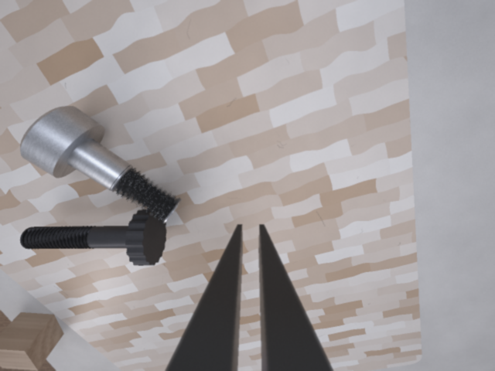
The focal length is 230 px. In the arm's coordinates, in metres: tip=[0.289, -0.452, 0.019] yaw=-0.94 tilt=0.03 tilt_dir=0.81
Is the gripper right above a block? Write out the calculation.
Block: at (29, 341)
Where the gripper would land: (251, 183)
Gap right in the image ≈ -0.205 m
Gap up in the image ≈ -0.152 m
Image right, in the arm's axes = (cos(yaw), sin(yaw)) = (cos(-0.94), sin(-0.94)) = (0.590, -0.808)
Image up, in the arm's axes = (-sin(yaw), cos(yaw)) = (0.808, 0.590)
Move = gap right × image right + gap up × image up = -0.205 × (0.590, -0.808) + (-0.152) × (0.808, 0.590) = (-0.244, 0.076) m
New position = tip + move = (0.289, -0.452) + (-0.244, 0.076) = (0.045, -0.376) m
Distance to move = √((-0.244)² + 0.076²) = 0.256 m
Lined up (within 0.02 m)? 0.256 ≥ 0.02, so no
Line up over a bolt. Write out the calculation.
Bolt: at (138, 242)
Where the gripper would land: (251, 183)
Gap right in the image ≈ -0.069 m
Gap up in the image ≈ -0.023 m
Image right, in the arm's axes = (cos(yaw), sin(yaw)) = (cos(-0.94), sin(-0.94)) = (0.590, -0.808)
Image up, in the arm's axes = (-sin(yaw), cos(yaw)) = (0.808, 0.590)
Move = gap right × image right + gap up × image up = -0.069 × (0.590, -0.808) + (-0.023) × (0.808, 0.590) = (-0.059, 0.042) m
New position = tip + move = (0.289, -0.452) + (-0.059, 0.042) = (0.230, -0.410) m
Distance to move = √((-0.059)² + 0.042²) = 0.072 m
Lined up before moving (within 0.02 m)? 0.072 ≥ 0.02, so no
